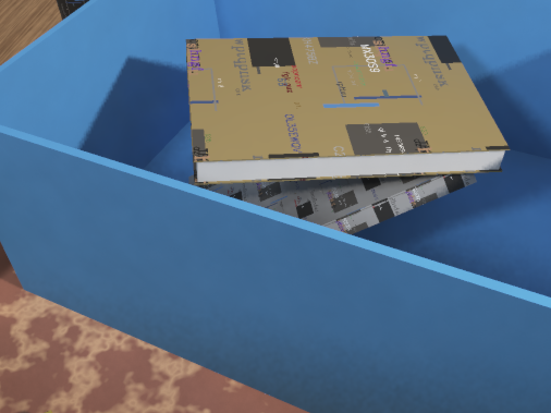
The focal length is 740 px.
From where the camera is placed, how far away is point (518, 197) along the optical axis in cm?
58.8

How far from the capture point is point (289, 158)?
442mm

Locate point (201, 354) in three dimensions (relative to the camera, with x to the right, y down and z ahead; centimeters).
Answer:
(-4.9, 9.8, 49.5)

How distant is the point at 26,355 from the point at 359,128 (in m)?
0.282

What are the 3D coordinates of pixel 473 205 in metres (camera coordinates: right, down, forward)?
(0.158, -0.001, 0.586)

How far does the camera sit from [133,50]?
0.596 metres

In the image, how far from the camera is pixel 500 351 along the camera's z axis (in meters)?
0.342

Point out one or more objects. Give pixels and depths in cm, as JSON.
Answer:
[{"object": "book", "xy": [334, 110], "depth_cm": 47.7}]

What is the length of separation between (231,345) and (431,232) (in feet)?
0.632

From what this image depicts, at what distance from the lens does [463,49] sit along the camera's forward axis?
0.587 m

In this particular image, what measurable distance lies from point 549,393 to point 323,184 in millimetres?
229

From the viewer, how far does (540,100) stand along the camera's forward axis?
58.4cm

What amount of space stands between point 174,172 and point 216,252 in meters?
0.258

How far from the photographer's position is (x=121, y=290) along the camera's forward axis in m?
0.490

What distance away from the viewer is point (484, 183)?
1.978 feet
